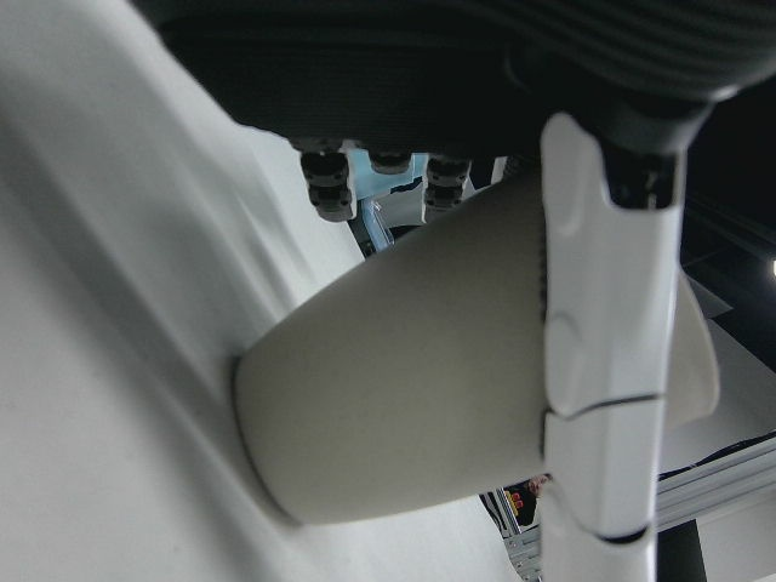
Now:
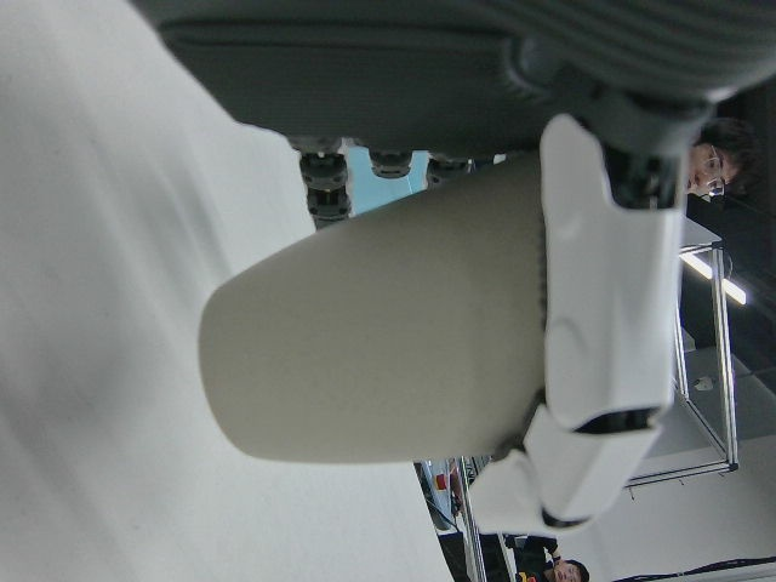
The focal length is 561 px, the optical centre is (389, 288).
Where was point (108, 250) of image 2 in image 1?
[236, 270]
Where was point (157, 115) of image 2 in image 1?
[212, 106]
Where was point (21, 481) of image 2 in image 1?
[276, 551]
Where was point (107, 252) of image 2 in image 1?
[236, 273]
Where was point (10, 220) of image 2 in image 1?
[172, 258]
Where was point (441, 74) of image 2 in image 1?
on the gripper
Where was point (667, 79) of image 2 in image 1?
on the gripper
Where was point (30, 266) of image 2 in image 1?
[201, 307]
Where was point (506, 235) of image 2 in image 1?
moved
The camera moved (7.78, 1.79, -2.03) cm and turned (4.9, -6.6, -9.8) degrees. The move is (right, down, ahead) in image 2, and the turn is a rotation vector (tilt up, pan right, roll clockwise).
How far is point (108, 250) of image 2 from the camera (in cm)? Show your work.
Match in image 1: (236, 270)
Lens distortion: small
With the camera's turn undone = (236, 270) rotated by (-4.9, 6.6, 9.8) degrees = (305, 298)
Parallax in x = 305 − 108 = 197 px
Pixels from centre = 305 − 389 = -84 px
Depth = (focal length × move right − pixels from centre × move ahead) ÷ parallax = (561 × 7.78 − (-84) × (-2.03)) ÷ 197 = (4364.58 − 170.52) ÷ 197 = 4194.06 ÷ 197 = 21.3 cm
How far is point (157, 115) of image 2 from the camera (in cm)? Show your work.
Match in image 1: (212, 106)
Lens distortion: small
With the camera's turn undone = (212, 106) rotated by (-4.9, 6.6, 9.8) degrees = (312, 141)
Parallax in x = 312 − 157 = 155 px
Pixels from centre = 312 − 389 = -77 px
Depth = (focal length × move right − pixels from centre × move ahead) ÷ parallax = (561 × 7.78 − (-77) × (-2.03)) ÷ 155 = (4364.58 − 156.31) ÷ 155 = 4208.27 ÷ 155 = 27.2 cm
